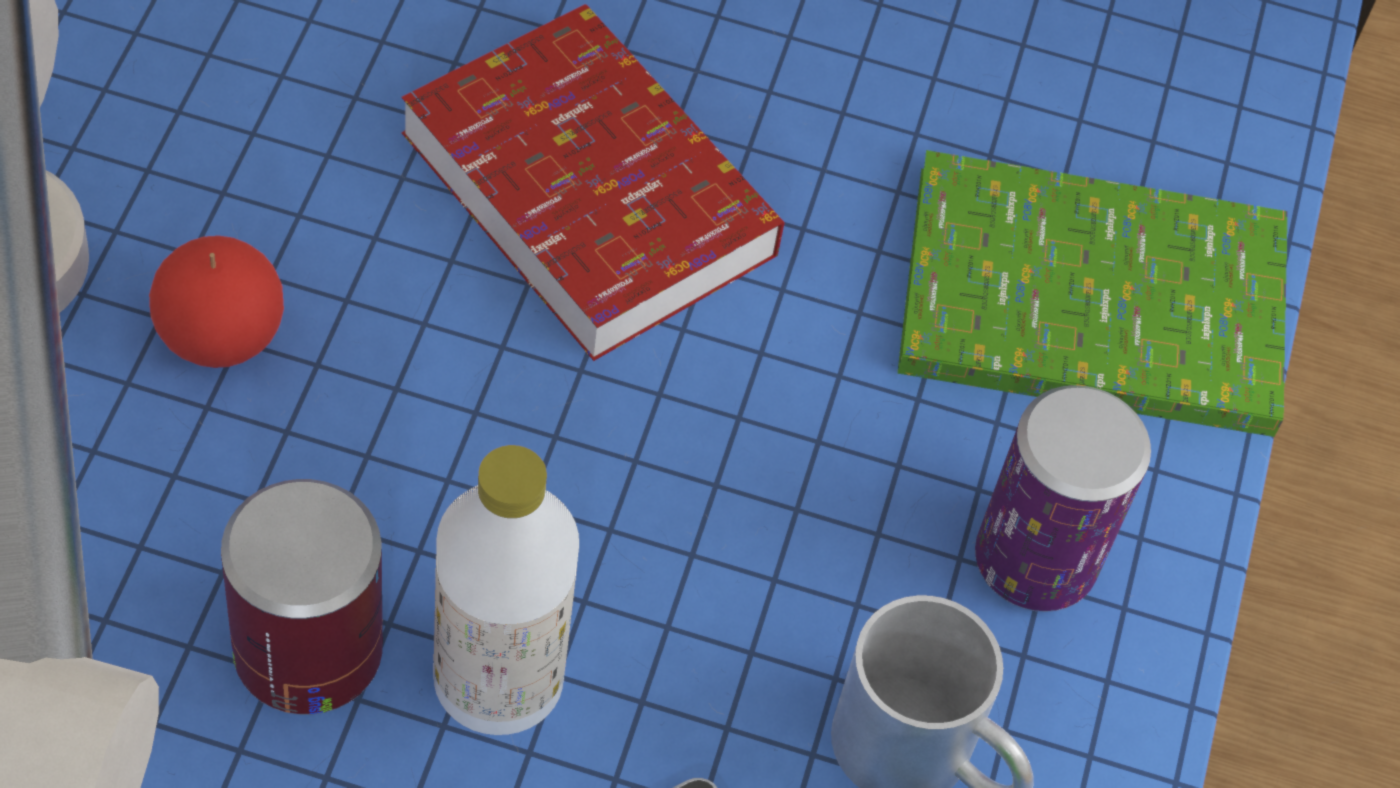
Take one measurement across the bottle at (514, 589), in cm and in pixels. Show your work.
Actual span: about 6.3 cm
Edges: (435, 587), (573, 592)
Span in the image = sqrt((573 - 435)^2 + (592 - 587)^2) = 138 px
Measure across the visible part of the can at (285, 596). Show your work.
Actual span: about 7.1 cm
Edges: (226, 598), (381, 595)
Span in the image = sqrt((381 - 226)^2 + (598 - 595)^2) = 155 px
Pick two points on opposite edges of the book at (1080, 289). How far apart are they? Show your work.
Actual span: about 21.0 cm
Edges: (910, 261), (1284, 324)
Span in the image = sqrt((1284 - 910)^2 + (324 - 261)^2) = 379 px
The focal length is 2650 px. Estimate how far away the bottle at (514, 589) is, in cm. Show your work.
Depth = focal length * actual span / span in the image = 2650 * 6.3 / 138 = 121.0 cm
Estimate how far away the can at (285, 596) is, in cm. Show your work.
Depth = focal length * actual span / span in the image = 2650 * 7.1 / 155 = 121.4 cm
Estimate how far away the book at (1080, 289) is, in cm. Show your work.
Depth = focal length * actual span / span in the image = 2650 * 21.0 / 379 = 146.8 cm
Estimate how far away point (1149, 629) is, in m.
1.375
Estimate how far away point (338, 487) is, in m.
1.251
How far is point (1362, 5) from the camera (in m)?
1.653
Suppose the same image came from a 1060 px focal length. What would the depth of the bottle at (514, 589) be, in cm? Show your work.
Depth = focal length * actual span / span in the image = 1060 * 6.3 / 138 = 48.4 cm
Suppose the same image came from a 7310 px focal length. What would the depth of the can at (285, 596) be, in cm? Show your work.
Depth = focal length * actual span / span in the image = 7310 * 7.1 / 155 = 334.8 cm
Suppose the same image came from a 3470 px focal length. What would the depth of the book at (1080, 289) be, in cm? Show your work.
Depth = focal length * actual span / span in the image = 3470 * 21.0 / 379 = 192.3 cm
